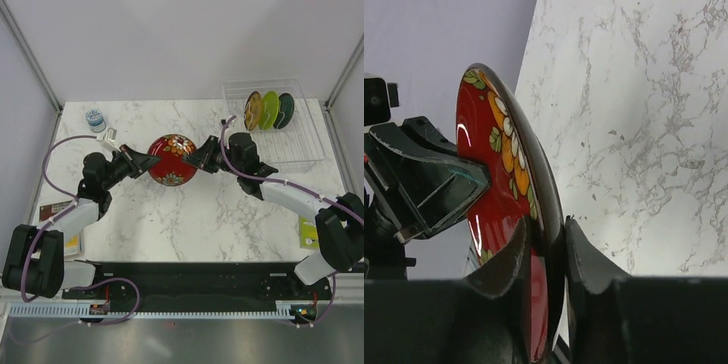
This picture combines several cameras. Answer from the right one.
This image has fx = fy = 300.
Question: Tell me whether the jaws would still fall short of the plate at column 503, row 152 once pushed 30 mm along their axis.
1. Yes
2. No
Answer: 1

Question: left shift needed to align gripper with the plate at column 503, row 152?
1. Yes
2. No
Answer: 1

